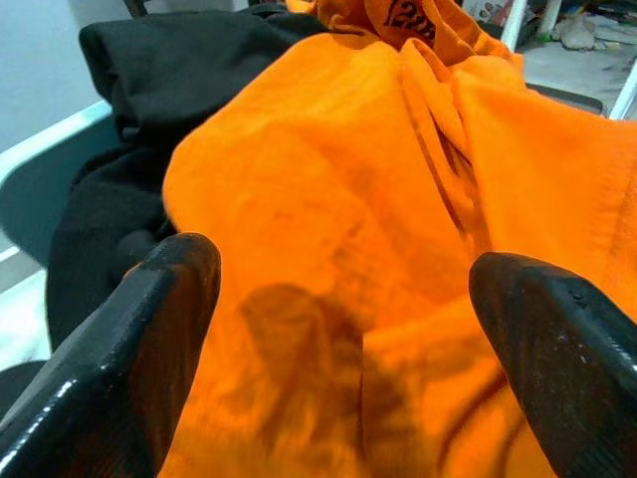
Between the surface at (x=438, y=146) and the orange cloth at pixel (x=338, y=228), how far is it?

6.2 cm

Along the viewing direction, how far away is the surface at (x=343, y=99)?

17.8 cm

In this picture, how far from the camera is the orange cloth at pixel (x=338, y=228)?

13.9 cm

Along the viewing direction, how far away is the surface at (x=552, y=400)?

7.2 cm

So is the surface at (x=85, y=41) further from the camera than 40 cm, would you say?

No

Say which is nearer to the lens: the surface at (x=264, y=265) or the surface at (x=414, y=74).

The surface at (x=264, y=265)

Which is nearer to the camera, would you say: the surface at (x=438, y=146) or the surface at (x=154, y=422)?

The surface at (x=154, y=422)

